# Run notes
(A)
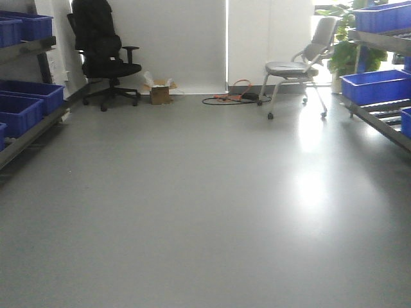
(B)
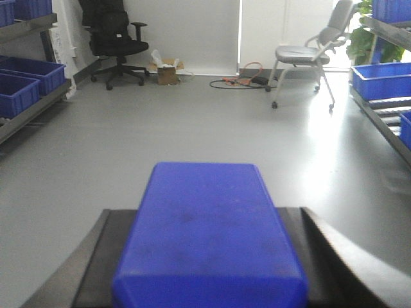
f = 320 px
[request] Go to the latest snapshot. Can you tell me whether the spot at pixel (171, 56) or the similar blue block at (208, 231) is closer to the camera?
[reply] The similar blue block at (208, 231)
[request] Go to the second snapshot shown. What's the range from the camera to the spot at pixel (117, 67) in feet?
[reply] Roughly 11.1 ft
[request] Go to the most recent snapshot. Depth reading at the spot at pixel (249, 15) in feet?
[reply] Roughly 10.5 ft
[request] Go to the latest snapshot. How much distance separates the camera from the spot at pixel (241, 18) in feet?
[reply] Roughly 10.5 ft
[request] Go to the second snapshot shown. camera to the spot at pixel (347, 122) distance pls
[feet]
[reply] Roughly 8.0 ft
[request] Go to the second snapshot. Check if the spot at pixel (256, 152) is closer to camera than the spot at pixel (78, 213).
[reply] No
